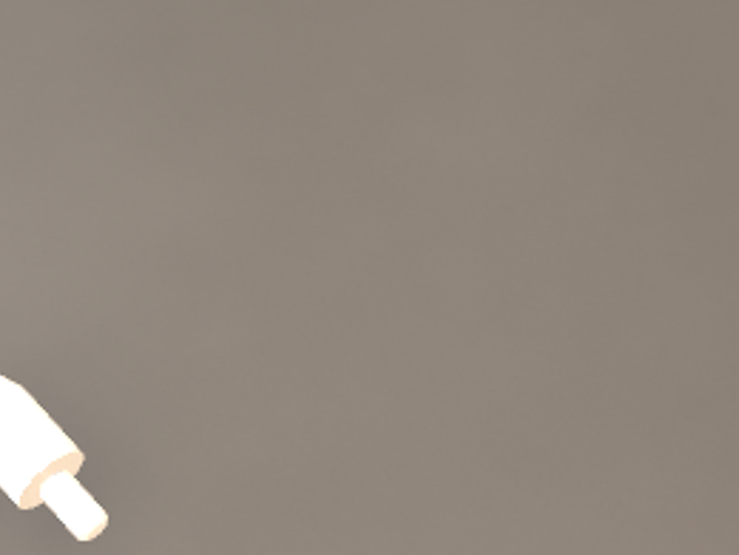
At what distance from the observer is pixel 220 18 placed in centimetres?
24.1

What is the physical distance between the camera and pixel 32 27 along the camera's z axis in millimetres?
240

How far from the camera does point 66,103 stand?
23.2 cm

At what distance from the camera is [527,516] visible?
7.89 inches

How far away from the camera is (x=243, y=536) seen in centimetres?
19.9

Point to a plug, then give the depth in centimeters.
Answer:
[21, 448], 19.2 centimeters

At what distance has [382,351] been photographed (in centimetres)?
21.2
